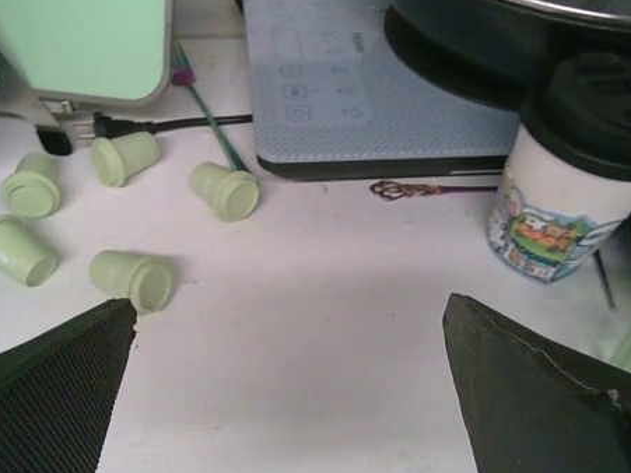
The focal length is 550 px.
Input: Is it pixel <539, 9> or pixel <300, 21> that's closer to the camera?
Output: pixel <539, 9>
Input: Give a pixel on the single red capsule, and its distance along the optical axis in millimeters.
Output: No single red capsule visible
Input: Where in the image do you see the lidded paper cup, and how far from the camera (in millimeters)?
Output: <572, 174>, 295 mm
